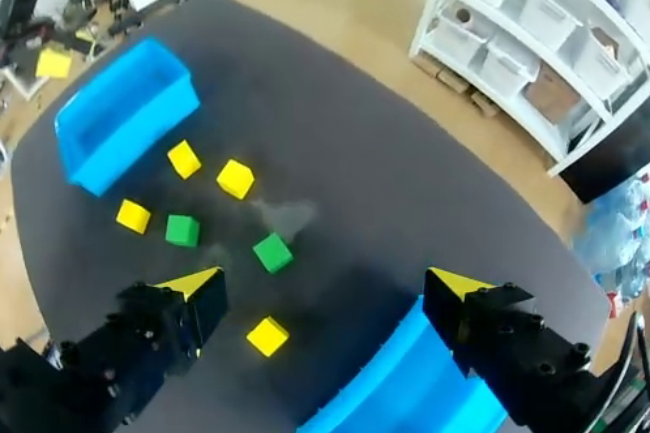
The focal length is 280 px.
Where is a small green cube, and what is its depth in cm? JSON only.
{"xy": [272, 251], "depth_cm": 26.9}
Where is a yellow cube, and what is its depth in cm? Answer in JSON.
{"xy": [269, 335], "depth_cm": 23.0}
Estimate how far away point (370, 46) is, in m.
1.541
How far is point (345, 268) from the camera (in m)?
0.295
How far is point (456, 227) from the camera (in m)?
0.323
